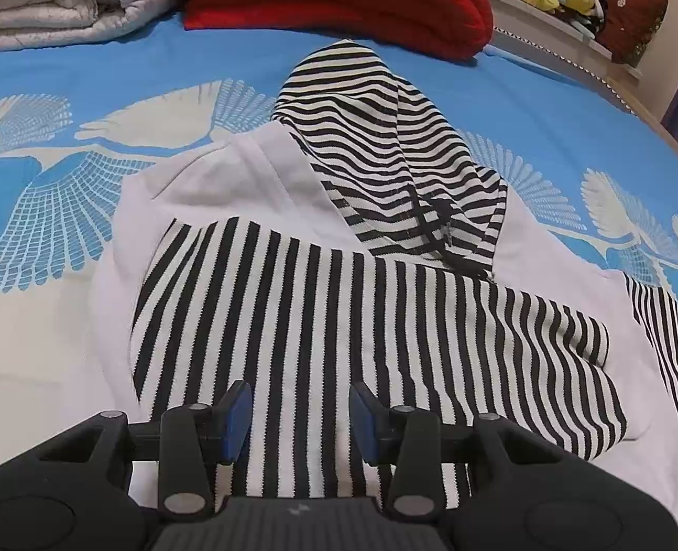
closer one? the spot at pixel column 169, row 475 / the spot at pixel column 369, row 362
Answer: The spot at pixel column 169, row 475
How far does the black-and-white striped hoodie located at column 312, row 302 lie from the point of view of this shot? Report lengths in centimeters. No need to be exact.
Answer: About 25 cm
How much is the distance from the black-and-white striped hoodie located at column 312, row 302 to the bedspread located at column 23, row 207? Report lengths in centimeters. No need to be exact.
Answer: About 26 cm
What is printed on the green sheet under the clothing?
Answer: The sheet is not green but mainly blue, with a white and cream leaf-like or feather-like pattern.
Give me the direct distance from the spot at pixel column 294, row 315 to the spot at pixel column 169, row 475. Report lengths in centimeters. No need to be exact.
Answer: About 18 cm
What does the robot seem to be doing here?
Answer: It seems to be folding a hooded top on a bed.
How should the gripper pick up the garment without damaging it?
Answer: Pinch the fabric gently, without yanking.
